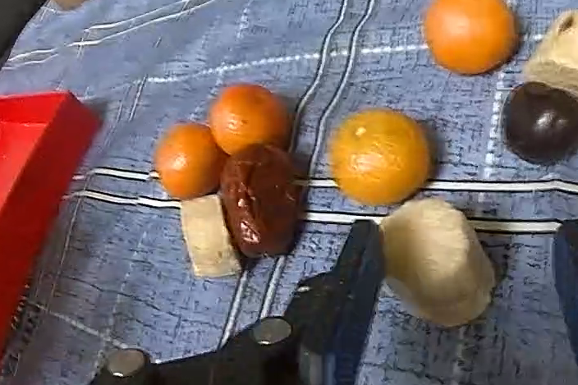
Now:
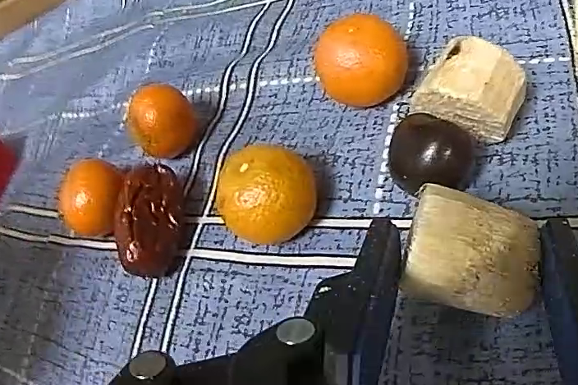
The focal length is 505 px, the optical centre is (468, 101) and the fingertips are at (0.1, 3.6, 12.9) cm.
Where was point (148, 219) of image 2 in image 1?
[259, 182]
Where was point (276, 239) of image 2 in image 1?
[387, 200]
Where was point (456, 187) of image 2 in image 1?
[564, 154]
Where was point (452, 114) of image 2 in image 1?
[565, 84]
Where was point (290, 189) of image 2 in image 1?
[407, 152]
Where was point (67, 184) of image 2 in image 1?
[163, 147]
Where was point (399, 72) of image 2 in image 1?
[507, 41]
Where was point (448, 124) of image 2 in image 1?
[561, 93]
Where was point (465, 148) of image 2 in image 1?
[576, 117]
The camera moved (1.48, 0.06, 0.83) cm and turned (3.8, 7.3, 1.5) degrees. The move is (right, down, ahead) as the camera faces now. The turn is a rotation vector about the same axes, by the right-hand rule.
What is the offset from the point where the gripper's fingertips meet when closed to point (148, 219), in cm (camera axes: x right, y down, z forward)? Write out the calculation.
In image 1: (259, 182)
Lens distortion: too large to triangulate
Depth by eye ≈ 14.5 cm
Right of the camera ≈ -11.0 cm
Down from the camera ≈ 4.1 cm
From the fingertips = (right, down, depth) − fingertips = (-11.0, 4.1, 14.5) − (0.1, 3.6, 12.9) = (-11.1, 0.5, 1.6) cm
Between the fingers? no
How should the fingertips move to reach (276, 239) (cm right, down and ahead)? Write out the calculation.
In image 1: (387, 200)
Lens distortion: too large to triangulate
Depth by eye ≈ 14.3 cm
Right of the camera ≈ -5.9 cm
Down from the camera ≈ 4.2 cm
From the fingertips = (right, down, depth) − fingertips = (-5.9, 4.2, 14.3) − (0.1, 3.6, 12.9) = (-6.0, 0.6, 1.4) cm
Between the fingers? no
